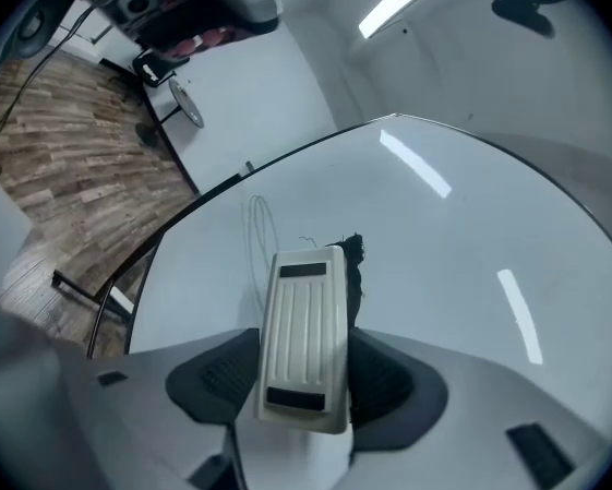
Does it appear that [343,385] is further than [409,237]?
No

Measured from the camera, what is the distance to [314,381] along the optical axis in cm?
6.8

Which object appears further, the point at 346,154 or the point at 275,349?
the point at 346,154

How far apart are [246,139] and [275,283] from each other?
8.514 feet

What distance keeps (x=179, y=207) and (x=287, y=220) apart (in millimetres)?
2183

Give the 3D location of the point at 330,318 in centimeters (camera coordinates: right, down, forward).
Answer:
(1.3, 4.0, 8.5)

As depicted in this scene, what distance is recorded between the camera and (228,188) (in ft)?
1.449

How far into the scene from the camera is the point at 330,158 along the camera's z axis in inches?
13.70

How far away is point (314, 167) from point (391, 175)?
162 millimetres

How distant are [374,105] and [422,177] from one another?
304.4cm

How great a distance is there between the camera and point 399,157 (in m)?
0.271

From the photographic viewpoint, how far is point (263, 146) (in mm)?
2144

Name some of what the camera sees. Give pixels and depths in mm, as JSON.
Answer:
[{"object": "cream eraser", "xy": [301, 338], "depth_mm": 81}]

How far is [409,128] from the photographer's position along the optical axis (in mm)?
352

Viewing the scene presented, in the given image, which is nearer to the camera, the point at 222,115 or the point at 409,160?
the point at 409,160

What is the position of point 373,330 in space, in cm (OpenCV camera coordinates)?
(5.6, 7.0, 12.2)

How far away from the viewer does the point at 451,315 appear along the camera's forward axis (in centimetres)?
10.5

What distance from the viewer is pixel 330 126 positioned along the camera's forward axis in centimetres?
220.6
